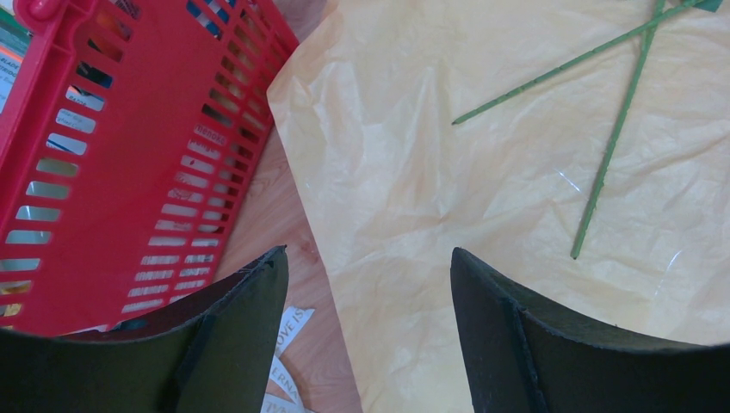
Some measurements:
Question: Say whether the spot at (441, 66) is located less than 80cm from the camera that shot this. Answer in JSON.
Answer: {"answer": true}

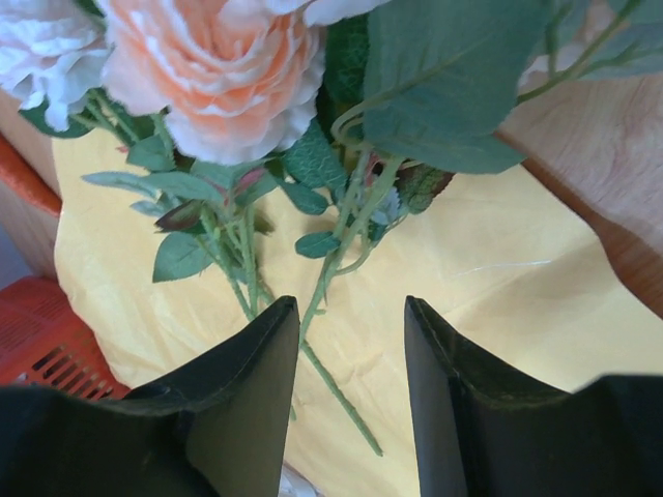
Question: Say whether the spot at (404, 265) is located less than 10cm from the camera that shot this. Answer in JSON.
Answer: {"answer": false}

